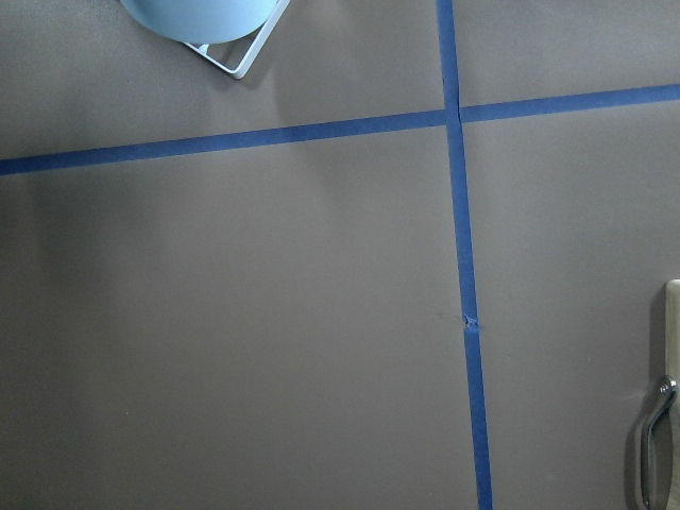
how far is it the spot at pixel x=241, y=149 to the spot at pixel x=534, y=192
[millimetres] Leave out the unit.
191
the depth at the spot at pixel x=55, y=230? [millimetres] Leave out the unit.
328
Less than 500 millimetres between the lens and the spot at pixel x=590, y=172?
yes
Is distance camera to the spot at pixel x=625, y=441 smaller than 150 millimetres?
no
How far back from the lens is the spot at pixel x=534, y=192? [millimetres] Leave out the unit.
317
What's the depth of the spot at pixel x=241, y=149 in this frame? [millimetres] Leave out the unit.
320
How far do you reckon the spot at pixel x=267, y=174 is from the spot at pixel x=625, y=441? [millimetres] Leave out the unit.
297
